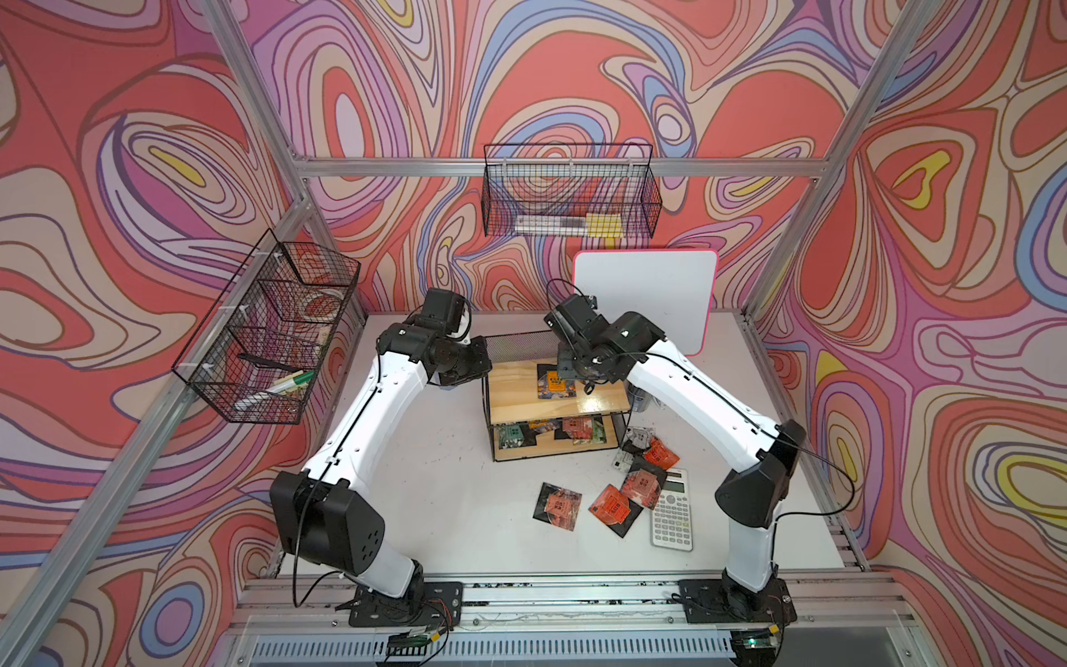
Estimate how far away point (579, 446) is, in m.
0.936
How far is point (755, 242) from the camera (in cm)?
109.0
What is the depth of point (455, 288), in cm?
119.4
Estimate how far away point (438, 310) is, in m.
0.614
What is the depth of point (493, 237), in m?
1.081
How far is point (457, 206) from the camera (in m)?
1.006
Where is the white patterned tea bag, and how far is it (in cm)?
(640, 437), 93.9 cm
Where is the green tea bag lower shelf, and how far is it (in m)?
(509, 437), 0.945 m
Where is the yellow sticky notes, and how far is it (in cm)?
(597, 221), 92.4 cm
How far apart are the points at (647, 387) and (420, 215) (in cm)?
76.5
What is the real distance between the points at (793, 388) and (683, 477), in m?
0.436
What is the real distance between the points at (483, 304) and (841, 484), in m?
1.005
